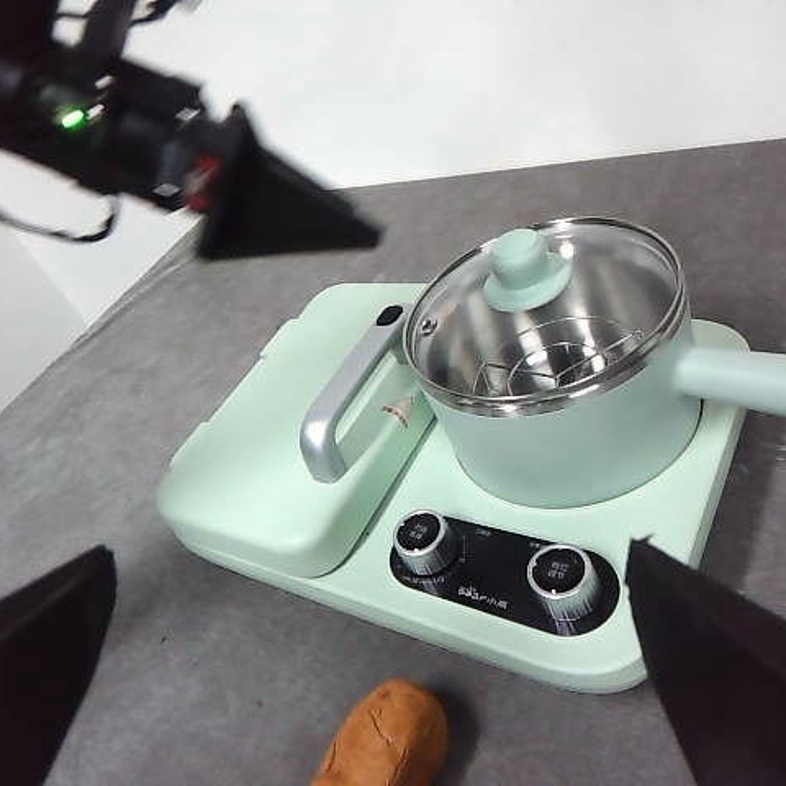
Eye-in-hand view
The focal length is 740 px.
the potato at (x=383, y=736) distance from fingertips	29.2 centimeters
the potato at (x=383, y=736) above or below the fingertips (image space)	below
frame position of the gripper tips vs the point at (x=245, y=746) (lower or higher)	higher
